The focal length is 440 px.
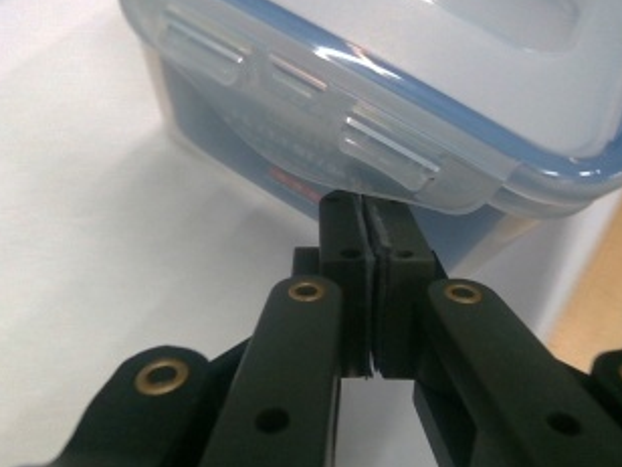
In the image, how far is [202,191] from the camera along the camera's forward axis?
141mm

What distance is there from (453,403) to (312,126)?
0.205 feet

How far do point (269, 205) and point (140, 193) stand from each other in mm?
40

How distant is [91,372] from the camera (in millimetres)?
113

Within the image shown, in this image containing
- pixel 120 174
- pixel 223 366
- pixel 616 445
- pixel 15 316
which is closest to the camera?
pixel 616 445

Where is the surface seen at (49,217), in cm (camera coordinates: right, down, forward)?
(-7.6, -0.5, 13.1)

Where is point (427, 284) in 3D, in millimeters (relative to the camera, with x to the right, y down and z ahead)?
(22, 10, 82)

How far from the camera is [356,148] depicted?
0.312 feet

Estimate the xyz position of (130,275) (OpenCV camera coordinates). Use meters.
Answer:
(-0.051, 0.012, 0.126)

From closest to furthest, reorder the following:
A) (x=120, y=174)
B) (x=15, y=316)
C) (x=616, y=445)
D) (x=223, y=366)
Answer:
(x=616, y=445)
(x=223, y=366)
(x=15, y=316)
(x=120, y=174)

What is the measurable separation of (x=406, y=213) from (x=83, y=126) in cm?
11.2

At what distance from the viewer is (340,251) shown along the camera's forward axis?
3.38 inches

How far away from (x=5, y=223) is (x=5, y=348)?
0.121 feet

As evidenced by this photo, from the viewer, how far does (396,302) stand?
0.269 ft

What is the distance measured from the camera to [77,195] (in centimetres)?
13.5

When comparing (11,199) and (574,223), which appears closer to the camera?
(11,199)

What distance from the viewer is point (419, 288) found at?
0.082 metres

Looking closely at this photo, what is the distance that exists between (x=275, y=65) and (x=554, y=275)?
116mm

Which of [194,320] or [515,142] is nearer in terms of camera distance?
[515,142]

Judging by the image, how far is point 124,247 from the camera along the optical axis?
0.130m

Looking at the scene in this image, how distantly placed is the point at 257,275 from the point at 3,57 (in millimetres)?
119

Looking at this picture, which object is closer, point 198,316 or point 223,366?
point 223,366

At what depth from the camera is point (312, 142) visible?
0.334 feet
